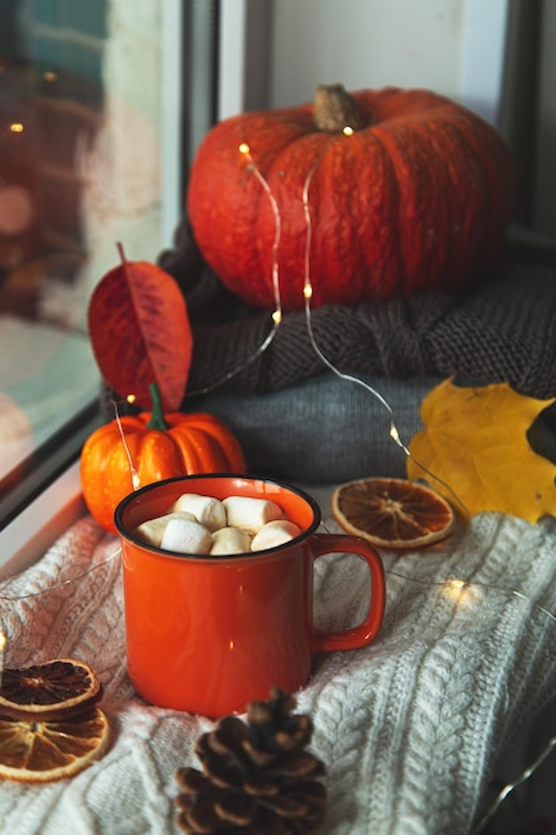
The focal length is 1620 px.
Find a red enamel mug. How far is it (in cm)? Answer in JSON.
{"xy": [230, 603], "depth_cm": 66.3}
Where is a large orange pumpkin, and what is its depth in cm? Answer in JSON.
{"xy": [356, 198], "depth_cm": 87.7}
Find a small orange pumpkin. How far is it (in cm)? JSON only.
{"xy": [152, 455], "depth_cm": 80.0}
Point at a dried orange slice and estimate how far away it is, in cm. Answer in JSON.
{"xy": [392, 512], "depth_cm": 81.7}
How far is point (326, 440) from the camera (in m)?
0.871
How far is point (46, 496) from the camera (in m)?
0.822
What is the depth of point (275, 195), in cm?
89.2
